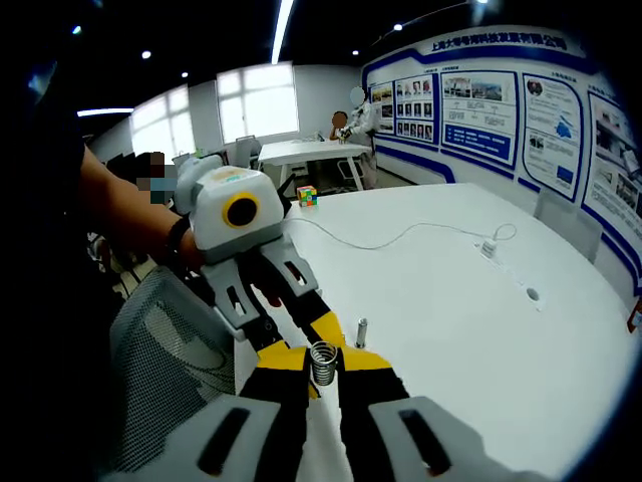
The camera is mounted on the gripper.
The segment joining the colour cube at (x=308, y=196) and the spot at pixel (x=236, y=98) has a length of 4.2 meters.
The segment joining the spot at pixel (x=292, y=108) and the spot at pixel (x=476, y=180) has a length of 3.7 meters.
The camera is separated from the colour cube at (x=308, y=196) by 0.7 meters.
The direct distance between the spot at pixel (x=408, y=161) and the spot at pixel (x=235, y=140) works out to 3.4 meters.
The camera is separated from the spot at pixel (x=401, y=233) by 0.5 meters.
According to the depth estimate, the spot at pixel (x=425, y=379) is 0.2 meters from the camera.
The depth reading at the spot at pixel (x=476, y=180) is 1.9 meters.
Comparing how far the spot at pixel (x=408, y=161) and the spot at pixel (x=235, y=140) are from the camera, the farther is the spot at pixel (x=235, y=140).
